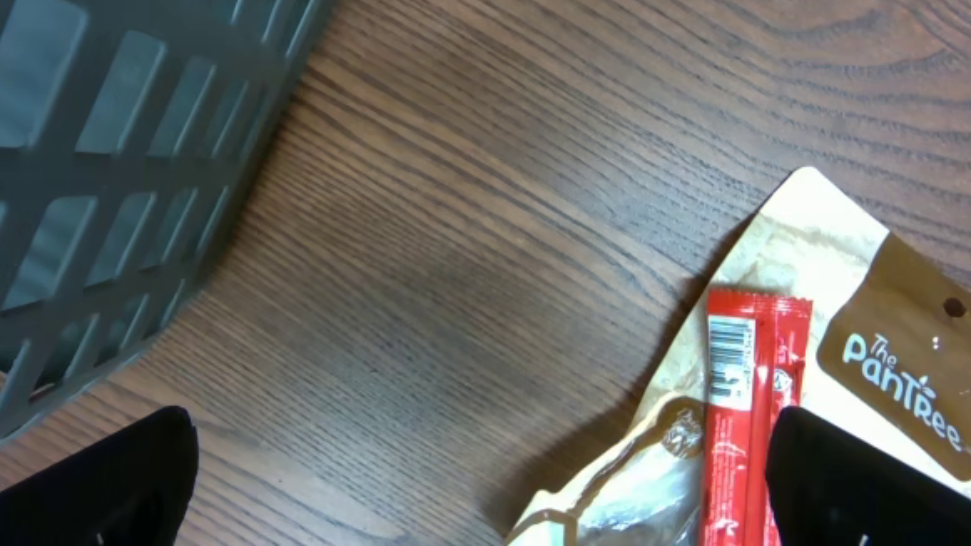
### Tell me which way, left or right, the TCP should go for the packet at (903, 378).
A: left
B: right
B

### Along the approach direction, how far must the gripper still advance to reach the packet at (903, 378)?
A: 8.5 cm
B: 5.5 cm
A

